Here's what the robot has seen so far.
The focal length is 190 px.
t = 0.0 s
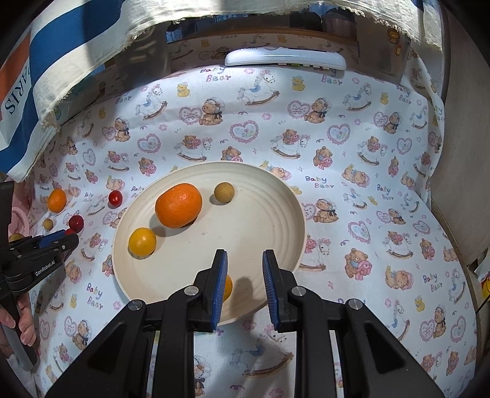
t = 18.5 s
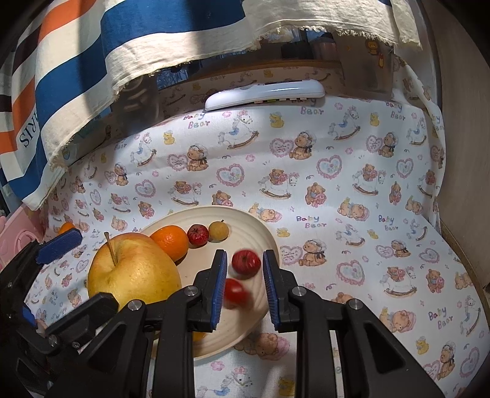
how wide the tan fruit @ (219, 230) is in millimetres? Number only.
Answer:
24
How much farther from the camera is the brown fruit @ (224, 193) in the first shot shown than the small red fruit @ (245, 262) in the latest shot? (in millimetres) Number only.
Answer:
37
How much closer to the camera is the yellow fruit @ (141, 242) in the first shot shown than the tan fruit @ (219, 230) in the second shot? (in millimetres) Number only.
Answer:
56
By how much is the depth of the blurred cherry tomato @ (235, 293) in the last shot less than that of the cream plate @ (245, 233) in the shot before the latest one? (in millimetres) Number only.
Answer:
41
